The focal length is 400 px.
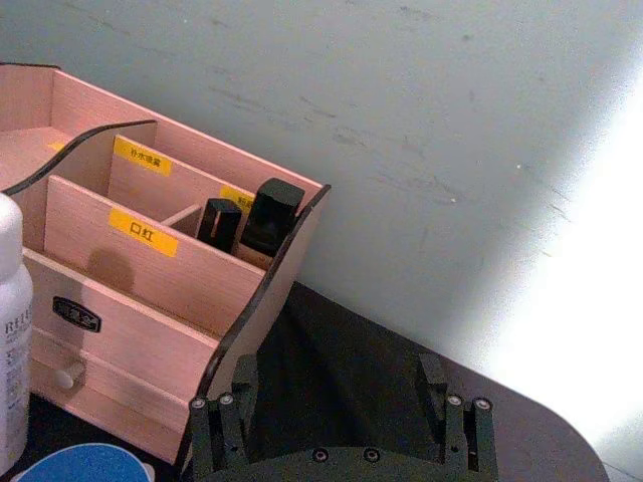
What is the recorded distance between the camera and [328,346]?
36.3 cm

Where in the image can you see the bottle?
(13, 331)

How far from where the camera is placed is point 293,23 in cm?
36.4

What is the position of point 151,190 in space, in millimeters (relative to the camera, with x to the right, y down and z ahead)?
(-133, -40, 312)

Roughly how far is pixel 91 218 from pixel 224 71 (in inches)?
8.50

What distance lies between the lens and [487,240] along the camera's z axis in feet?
1.273

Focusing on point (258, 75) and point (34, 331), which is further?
point (258, 75)

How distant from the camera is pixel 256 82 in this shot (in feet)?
1.291

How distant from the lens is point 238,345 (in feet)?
0.726

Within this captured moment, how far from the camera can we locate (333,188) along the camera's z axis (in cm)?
41.1

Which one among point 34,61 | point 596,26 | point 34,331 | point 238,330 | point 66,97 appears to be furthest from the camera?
point 34,61

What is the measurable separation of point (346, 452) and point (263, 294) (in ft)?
0.453

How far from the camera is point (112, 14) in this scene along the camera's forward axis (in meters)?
0.410

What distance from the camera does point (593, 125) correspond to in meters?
0.331

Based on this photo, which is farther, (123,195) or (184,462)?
(123,195)

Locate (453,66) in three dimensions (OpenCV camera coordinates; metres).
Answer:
(0.117, -0.152, 0.342)

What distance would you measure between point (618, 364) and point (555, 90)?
281mm

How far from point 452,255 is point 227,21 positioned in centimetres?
32.0
